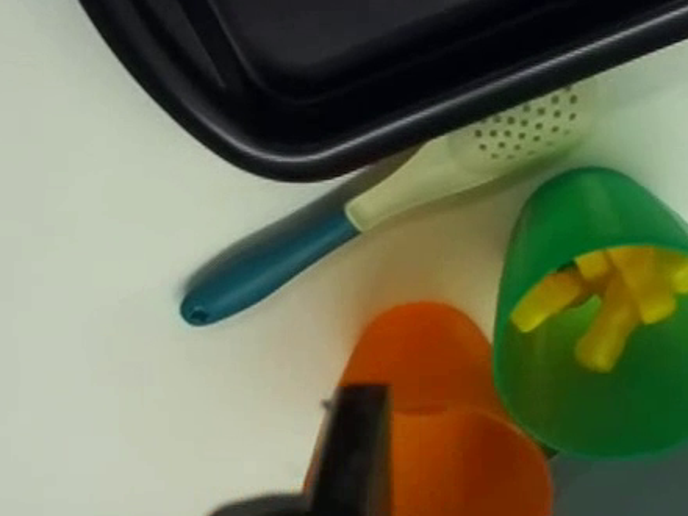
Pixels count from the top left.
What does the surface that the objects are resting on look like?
It is a plain, smooth, whitish surface.
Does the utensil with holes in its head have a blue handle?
Yes, it does.
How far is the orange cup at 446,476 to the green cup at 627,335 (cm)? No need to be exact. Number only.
9
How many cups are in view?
Two
